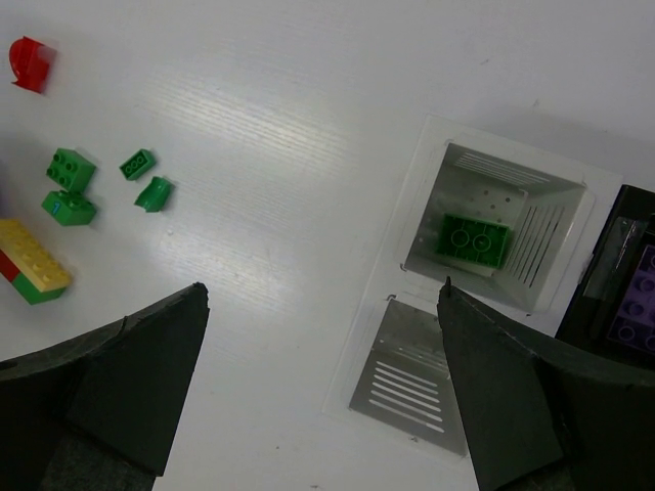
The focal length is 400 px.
Prompt: Does a forward translation of 30 centimetres leave the gripper's fingertips short of the point level with the yellow brick near (22, 248)? Write 1 for yes and 0 for no.
Response: 0

Prompt: Which way should the gripper move sideways to get away from the green brick near (72, 171), left or right?
Response: Right

Prompt: If the robot picked up the green brick near (72, 171) and carried it over to the yellow brick near (22, 248), would it move up or down in the image?
Response: Down

Prompt: gripper moves left: farther from the yellow brick near (22, 248)? Write 1 for yes and 0 for no.
Response: 0

